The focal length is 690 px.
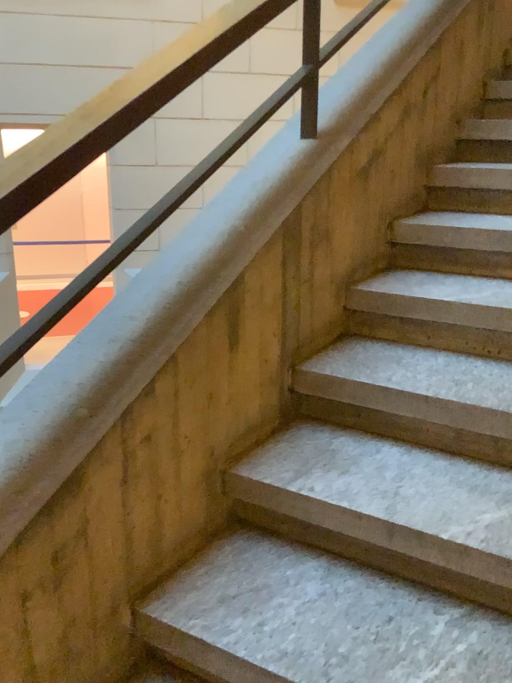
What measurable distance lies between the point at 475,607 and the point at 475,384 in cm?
54

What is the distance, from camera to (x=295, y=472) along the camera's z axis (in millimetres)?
1552

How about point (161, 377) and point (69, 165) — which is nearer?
point (69, 165)

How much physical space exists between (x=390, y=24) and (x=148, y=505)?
1907mm

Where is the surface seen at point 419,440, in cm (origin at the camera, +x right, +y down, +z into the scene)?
(40, 24, 168)

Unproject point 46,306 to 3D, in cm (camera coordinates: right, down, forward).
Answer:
(-37, -6, 124)

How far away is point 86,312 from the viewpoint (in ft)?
4.52

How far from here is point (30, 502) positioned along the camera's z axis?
1123 millimetres

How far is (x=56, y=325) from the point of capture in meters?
1.32

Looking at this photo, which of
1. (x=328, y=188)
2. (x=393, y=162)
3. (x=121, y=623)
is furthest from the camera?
(x=393, y=162)

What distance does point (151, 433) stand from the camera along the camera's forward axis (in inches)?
52.7

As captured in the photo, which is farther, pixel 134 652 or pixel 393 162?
pixel 393 162

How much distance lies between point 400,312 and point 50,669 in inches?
49.6

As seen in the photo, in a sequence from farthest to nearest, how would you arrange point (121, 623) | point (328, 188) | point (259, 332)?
point (328, 188)
point (259, 332)
point (121, 623)

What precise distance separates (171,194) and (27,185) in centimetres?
44

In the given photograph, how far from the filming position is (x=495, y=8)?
2.88 m

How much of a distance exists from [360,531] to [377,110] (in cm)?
127

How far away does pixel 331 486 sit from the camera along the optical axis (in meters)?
1.50

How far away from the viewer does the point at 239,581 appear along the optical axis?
4.64 ft

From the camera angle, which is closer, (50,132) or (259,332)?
(50,132)

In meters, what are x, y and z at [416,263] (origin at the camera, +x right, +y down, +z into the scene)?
(0.51, -0.25, 2.20)

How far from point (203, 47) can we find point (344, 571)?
1.13 meters

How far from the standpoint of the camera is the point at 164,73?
1338 millimetres
